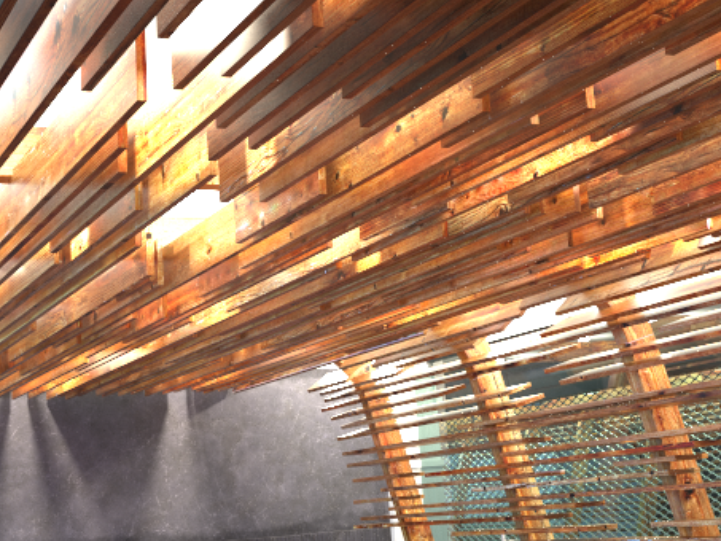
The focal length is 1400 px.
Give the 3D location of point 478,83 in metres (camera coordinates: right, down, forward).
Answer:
(0.30, -0.48, 3.54)

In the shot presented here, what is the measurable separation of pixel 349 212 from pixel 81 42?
195 cm

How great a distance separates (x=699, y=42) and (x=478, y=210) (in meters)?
2.08

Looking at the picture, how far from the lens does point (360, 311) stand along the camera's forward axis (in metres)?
7.36

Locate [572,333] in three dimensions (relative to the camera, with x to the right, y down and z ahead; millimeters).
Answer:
(1156, 340, 7585)

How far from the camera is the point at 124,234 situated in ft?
16.5

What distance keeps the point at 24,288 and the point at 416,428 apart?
6.65 meters

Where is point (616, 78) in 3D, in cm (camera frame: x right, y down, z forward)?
(69, -52, 369)

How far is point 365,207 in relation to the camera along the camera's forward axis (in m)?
4.82

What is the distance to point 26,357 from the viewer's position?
828 centimetres

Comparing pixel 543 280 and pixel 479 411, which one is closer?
pixel 543 280

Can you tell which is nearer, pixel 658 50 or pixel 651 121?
pixel 658 50

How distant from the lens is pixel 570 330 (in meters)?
7.40

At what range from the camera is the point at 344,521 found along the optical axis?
38.7 feet

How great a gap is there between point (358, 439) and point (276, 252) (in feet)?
22.0

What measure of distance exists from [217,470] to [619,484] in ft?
11.6

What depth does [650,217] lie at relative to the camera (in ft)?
17.7

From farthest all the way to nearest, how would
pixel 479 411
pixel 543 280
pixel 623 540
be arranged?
1. pixel 479 411
2. pixel 623 540
3. pixel 543 280

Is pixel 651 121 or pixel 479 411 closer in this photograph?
pixel 651 121

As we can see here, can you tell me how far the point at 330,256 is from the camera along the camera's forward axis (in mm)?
5810

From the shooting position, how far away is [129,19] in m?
2.89

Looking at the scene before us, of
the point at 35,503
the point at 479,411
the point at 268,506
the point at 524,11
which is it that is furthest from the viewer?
the point at 268,506

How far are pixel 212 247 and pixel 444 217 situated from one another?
3.62ft
